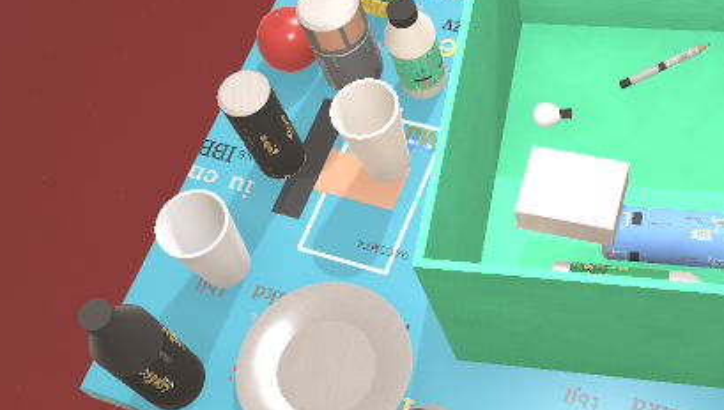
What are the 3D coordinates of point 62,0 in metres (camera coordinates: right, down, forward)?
(-0.687, -0.470, 2.703)

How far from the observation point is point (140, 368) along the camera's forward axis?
1.016 metres

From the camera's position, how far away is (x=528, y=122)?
3.825 feet

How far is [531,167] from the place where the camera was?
1036 millimetres

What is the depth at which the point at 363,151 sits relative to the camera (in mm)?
1107

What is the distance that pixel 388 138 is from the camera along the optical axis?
1096mm

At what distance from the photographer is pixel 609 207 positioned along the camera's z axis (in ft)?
3.282

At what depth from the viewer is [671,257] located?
1.021 metres

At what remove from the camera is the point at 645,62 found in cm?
116.6

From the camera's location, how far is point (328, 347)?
1.100 metres

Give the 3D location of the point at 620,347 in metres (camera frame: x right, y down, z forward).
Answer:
(0.224, 0.123, 0.947)

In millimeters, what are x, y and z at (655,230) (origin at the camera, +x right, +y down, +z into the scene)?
(273, 23, 1019)
